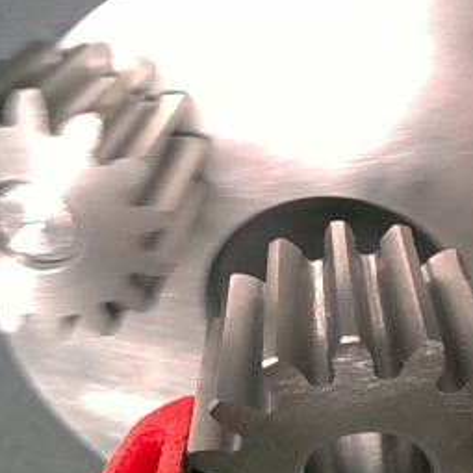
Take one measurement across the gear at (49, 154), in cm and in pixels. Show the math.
Physical size ≈ 4.4 cm
Opposite edges: (49, 45), (49, 323)
Size in the image = 323 - 45 = 278 px
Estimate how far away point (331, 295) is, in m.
0.085
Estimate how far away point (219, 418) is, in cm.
7.9
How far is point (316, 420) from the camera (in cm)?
7.9
